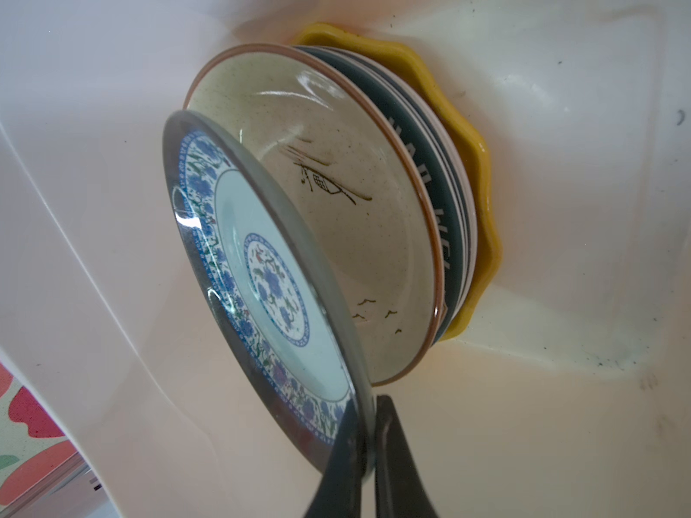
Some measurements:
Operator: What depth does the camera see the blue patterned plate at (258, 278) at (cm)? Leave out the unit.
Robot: 15
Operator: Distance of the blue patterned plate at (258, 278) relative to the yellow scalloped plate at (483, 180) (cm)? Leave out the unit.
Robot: 12
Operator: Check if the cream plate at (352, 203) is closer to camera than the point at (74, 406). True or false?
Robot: True
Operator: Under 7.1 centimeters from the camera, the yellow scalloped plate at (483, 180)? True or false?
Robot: False
